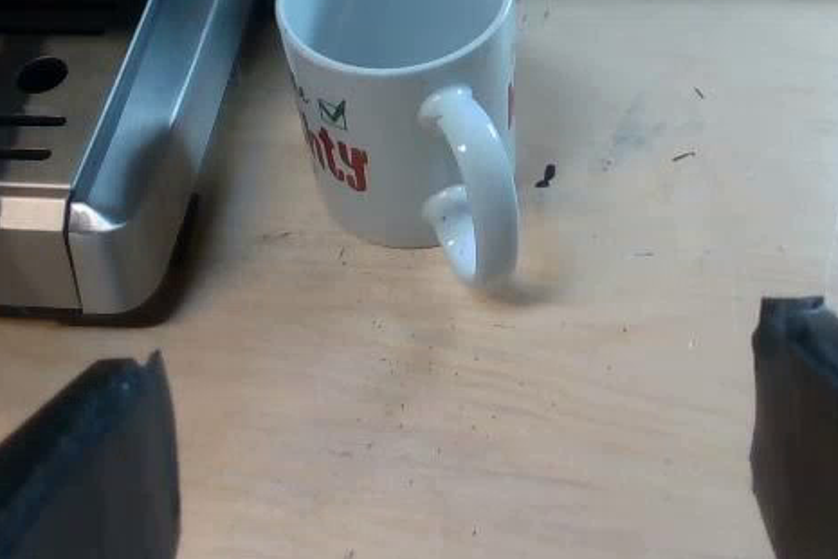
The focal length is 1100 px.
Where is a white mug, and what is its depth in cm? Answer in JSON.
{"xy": [397, 8], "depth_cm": 42.2}
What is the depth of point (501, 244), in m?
0.358
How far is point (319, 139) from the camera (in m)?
0.389
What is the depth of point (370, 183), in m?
0.393
